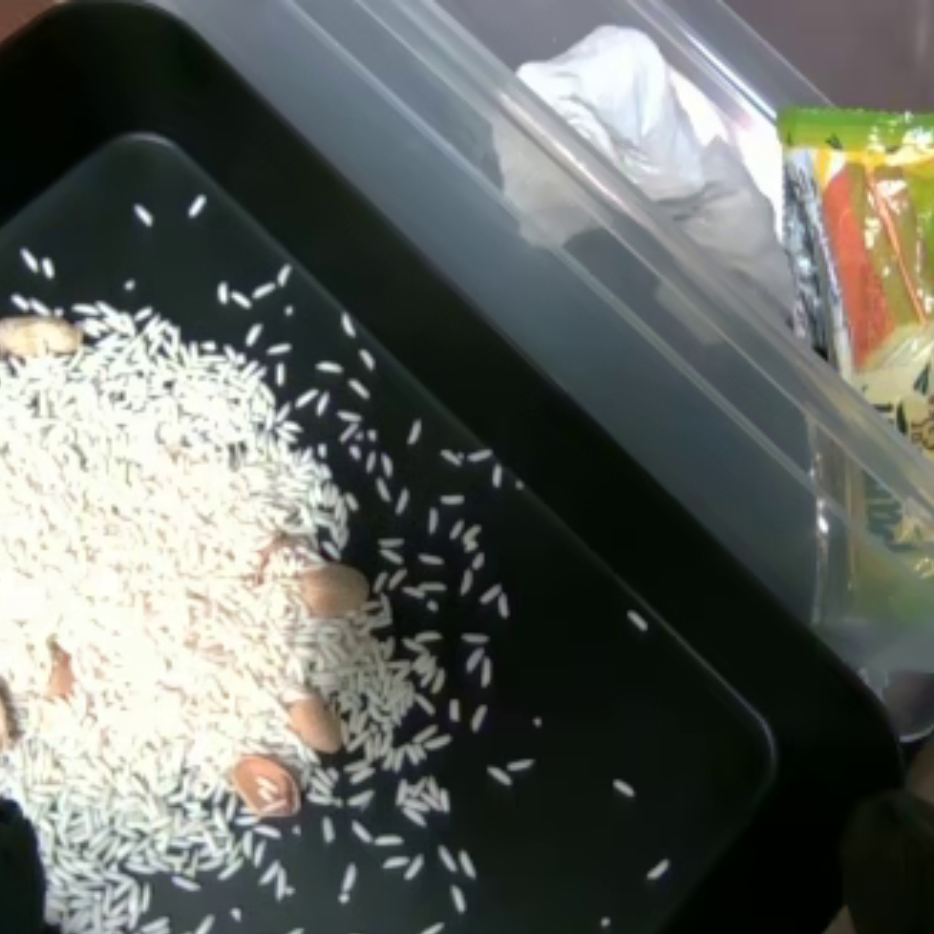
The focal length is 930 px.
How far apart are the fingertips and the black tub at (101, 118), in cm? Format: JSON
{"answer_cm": 21.6}
